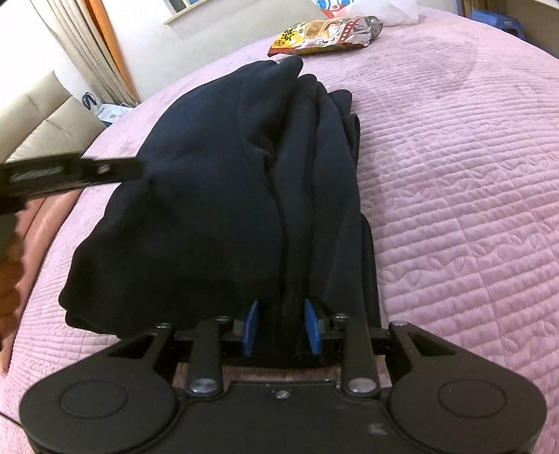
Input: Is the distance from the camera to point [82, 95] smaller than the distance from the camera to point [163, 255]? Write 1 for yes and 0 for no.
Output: 0
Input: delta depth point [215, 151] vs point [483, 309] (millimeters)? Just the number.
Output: 91
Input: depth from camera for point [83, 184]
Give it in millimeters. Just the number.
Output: 128
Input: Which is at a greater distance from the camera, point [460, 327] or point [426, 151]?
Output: point [426, 151]
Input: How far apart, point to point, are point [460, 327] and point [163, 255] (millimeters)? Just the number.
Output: 181
